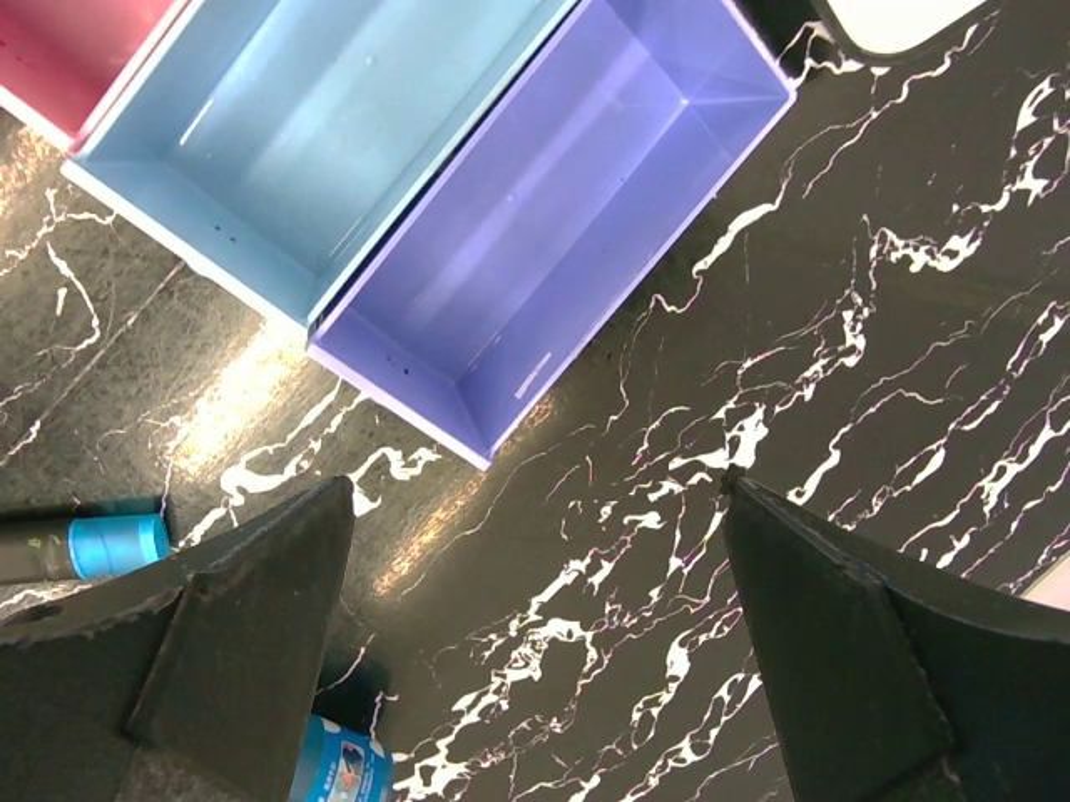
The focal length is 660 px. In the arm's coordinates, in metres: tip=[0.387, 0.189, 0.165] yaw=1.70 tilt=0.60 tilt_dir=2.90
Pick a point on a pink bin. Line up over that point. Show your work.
Pink bin: pixel (69, 50)
Spot straight below the gripper: (455, 348)
Offset right in the image ≈ -0.128 m
Offset up in the image ≈ 0.112 m
Image right, in the arm's axes = (cos(yaw), sin(yaw)) = (cos(1.70), sin(1.70)) = (-0.129, 0.992)
Image up, in the arm's axes = (-sin(yaw), cos(yaw)) = (-0.992, -0.129)
Move = offset right · image right + offset up · image up = -0.128 · (-0.129, 0.992) + 0.112 · (-0.992, -0.129) = (-0.095, -0.141) m
Goal = tip + move = (0.387, 0.189) + (-0.095, -0.141) = (0.292, 0.048) m
Distance to move = √((-0.095)² + (-0.141)²) = 0.170 m
Lined up already (within 0.02 m)? 0.170 ≥ 0.02, so no
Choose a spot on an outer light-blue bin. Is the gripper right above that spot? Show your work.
Outer light-blue bin: pixel (273, 137)
Spot straight below the gripper: (455, 348)
Offset right in the image ≈ -0.064 m
Offset up in the image ≈ 0.086 m
Image right, in the arm's axes = (cos(yaw), sin(yaw)) = (cos(1.70), sin(1.70)) = (-0.129, 0.992)
Image up, in the arm's axes = (-sin(yaw), cos(yaw)) = (-0.992, -0.129)
Move = offset right · image right + offset up · image up = -0.064 · (-0.129, 0.992) + 0.086 · (-0.992, -0.129) = (-0.077, -0.075) m
Goal = tip + move = (0.387, 0.189) + (-0.077, -0.075) = (0.310, 0.114) m
Distance to move = √((-0.077)² + (-0.075)²) = 0.107 m
Lined up (within 0.02 m)? 0.107 ≥ 0.02, so no
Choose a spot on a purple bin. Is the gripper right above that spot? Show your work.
Purple bin: pixel (647, 96)
Spot straight below the gripper: (455, 348)
Offset right in the image ≈ 0.083 m
Offset up in the image ≈ 0.103 m
Image right, in the arm's axes = (cos(yaw), sin(yaw)) = (cos(1.70), sin(1.70)) = (-0.129, 0.992)
Image up, in the arm's axes = (-sin(yaw), cos(yaw)) = (-0.992, -0.129)
Move = offset right · image right + offset up · image up = 0.083 · (-0.129, 0.992) + 0.103 · (-0.992, -0.129) = (-0.113, 0.069) m
Goal = tip + move = (0.387, 0.189) + (-0.113, 0.069) = (0.274, 0.258) m
Distance to move = √((-0.113)² + 0.069²) = 0.132 m
Lined up (within 0.02 m)? 0.132 ≥ 0.02, so no
